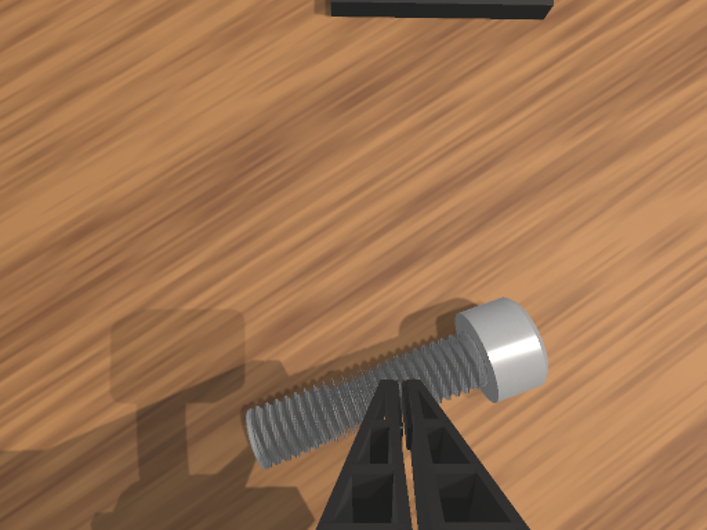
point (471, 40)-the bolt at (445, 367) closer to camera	the bolt at (445, 367)
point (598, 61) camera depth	190 mm
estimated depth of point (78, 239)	174 mm
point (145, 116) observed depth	180 mm
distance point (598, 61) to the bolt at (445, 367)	136 mm
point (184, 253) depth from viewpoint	175 mm
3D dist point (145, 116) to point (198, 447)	121 mm
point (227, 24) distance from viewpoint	185 mm
